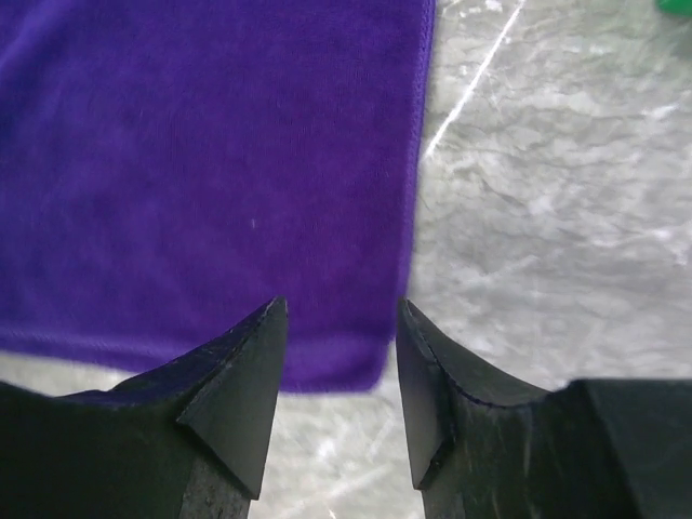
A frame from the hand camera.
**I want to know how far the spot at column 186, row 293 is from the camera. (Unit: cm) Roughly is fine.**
Maybe 24 cm.

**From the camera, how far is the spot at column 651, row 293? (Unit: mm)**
242 mm, roughly.

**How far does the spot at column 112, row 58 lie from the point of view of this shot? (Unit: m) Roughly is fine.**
Its depth is about 0.21 m.

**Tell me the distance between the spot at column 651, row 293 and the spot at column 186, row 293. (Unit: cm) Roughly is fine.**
My estimate is 27 cm.

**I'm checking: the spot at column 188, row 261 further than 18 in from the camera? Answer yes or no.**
No.

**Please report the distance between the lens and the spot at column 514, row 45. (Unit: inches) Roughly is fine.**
Maybe 9 in.

